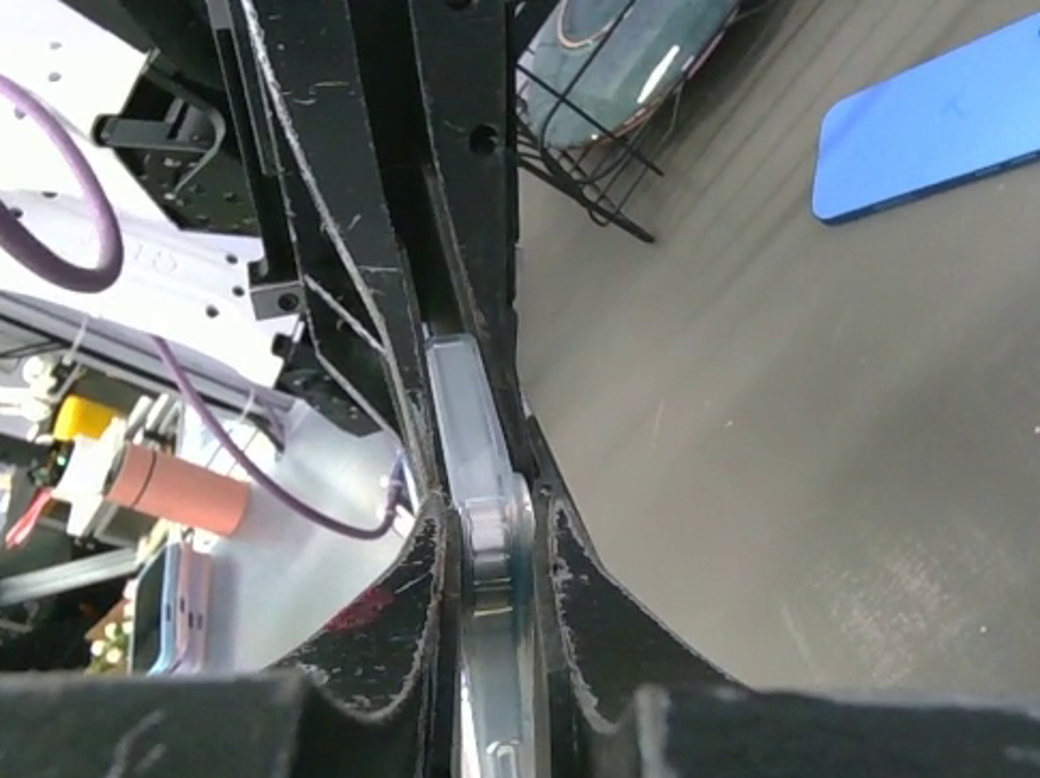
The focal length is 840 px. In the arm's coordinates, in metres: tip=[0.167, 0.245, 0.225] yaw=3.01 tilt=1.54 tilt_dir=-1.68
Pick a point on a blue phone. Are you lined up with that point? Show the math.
Blue phone: pixel (983, 112)
Going straight down, the gripper lands at: (1025, 737)
Offset right in the picture ≈ 0.076 m (measured in the arm's xy plane; from this camera angle, the point appears left of the landing spot)
Offset up in the picture ≈ 0.237 m
Picture right, in the arm's axes = (cos(yaw), sin(yaw)) = (cos(3.01), sin(3.01)) = (-0.991, 0.131)
Picture up, in the arm's axes = (-sin(yaw), cos(yaw)) = (-0.131, -0.991)
Move = offset right × picture right + offset up × picture up = 0.076 × (-0.991, 0.131) + 0.237 × (-0.131, -0.991) = (-0.106, -0.225) m
Goal = tip + move = (0.167, 0.245) + (-0.106, -0.225) = (0.061, 0.020) m
Length of the move = √((-0.106)² + (-0.225)²) = 0.249 m
Lined up (within 0.02 m)? 0.249 ≥ 0.02, so no
